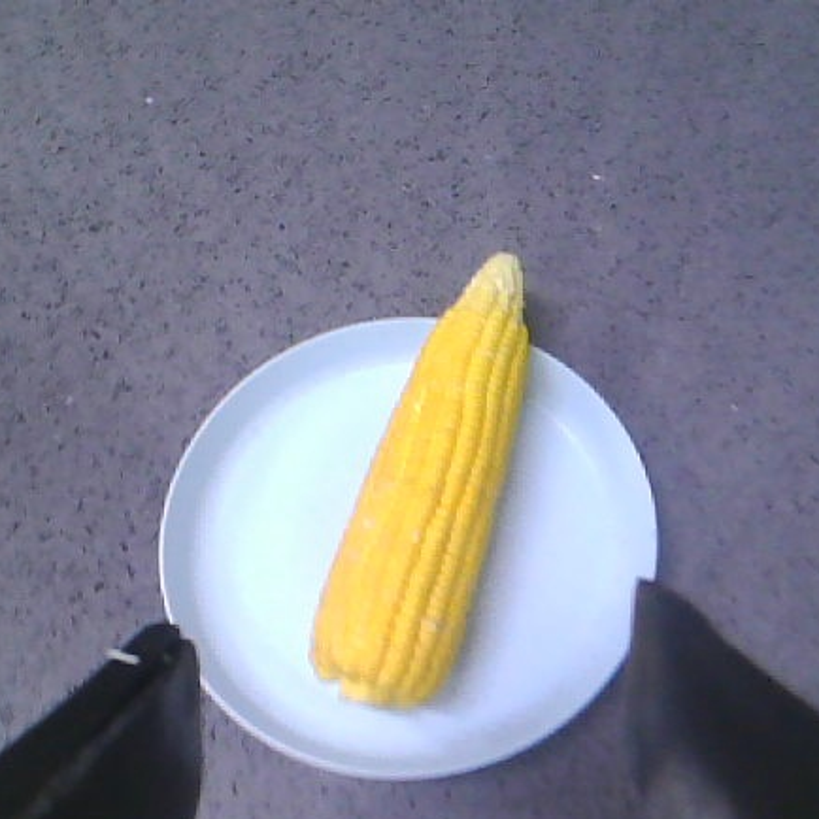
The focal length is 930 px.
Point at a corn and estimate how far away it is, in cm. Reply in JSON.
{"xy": [399, 589], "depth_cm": 30.4}
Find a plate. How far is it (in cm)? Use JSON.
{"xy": [261, 499], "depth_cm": 37.0}
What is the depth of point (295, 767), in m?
0.33
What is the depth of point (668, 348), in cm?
39.3
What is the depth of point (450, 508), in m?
0.32
